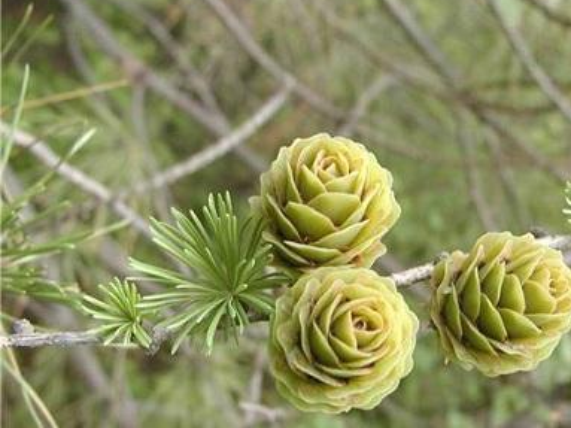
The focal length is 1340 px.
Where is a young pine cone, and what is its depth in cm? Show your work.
Position in the image: (340, 340)
Edge pixels: (282, 394), (395, 288)
Span in pixels = sqrt((395 - 282)**2 + (394 - 288)**2) = 155 px
Real span ~ 2.6 cm
Depth = focal length * real span / span in pixels = 1340 * 2.6 / 155 = 22.5 cm
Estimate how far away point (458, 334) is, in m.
0.236
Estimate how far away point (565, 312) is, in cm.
23.5
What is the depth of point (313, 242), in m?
0.239
